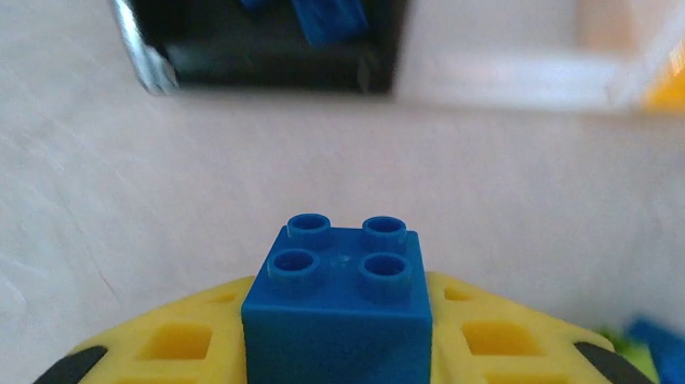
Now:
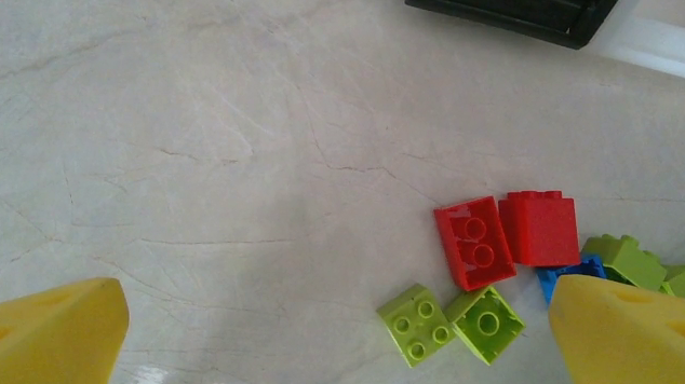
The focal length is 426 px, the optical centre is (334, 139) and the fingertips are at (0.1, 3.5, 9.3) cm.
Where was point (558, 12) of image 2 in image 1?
[334, 69]
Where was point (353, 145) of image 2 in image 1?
[145, 267]
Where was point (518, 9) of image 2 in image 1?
[288, 73]
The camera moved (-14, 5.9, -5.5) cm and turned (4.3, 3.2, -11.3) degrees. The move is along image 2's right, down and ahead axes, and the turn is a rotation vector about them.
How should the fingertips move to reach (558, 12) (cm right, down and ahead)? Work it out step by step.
In image 1: (334, 69)
Lens distortion: small
Without the rotation = (334, 69) rotated by (-4.3, -3.2, 11.3) degrees = (321, 100)
Parallax in x = 321 - 558 = -237 px
Pixels from centre = 321 - 334 = -13 px
Depth = (focal length * move right - pixels from centre * move ahead) / parallax = (426 * (-14) - (-13) * (-5.5)) / (-237) = (-5964 - 71.5) / (-237) = -6035.5 / (-237) = 25.5 cm
Right of the camera ~ 13.6 cm
Down from the camera ~ -7.7 cm
Offset = (right, down, depth) - fingertips = (13.6, -7.7, 25.5) - (0.1, 3.5, 9.3) = (13.5, -11.2, 16.2) cm
Is that point where the fingertips would close? no
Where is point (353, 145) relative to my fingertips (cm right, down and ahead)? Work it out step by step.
In image 1: (145, 267)
Lens distortion: small
Without the rotation = (145, 267) rotated by (-4.3, -3.2, 11.3) degrees = (85, 262)
Parallax in x = 85 - 353 = -268 px
Pixels from centre = 85 - 334 = -249 px
Depth = (focal length * move right - pixels from centre * move ahead) / parallax = (426 * (-14) - (-249) * (-5.5)) / (-268) = (-5964 - 1369.5) / (-268) = -7333.5 / (-268) = 27.4 cm
Right of the camera = (x - centre x) * depth / focal length = (353 - 334) * 27.4 / 426 = 1.2 cm
Down from the camera = (y - centre y) * depth / focal length = (145 - 139) * 27.4 / 426 = 0.4 cm
Offset = (right, down, depth) - fingertips = (1.2, 0.4, 27.4) - (0.1, 3.5, 9.3) = (1.1, -3.1, 18.1) cm
Is that point where the fingertips would close? no
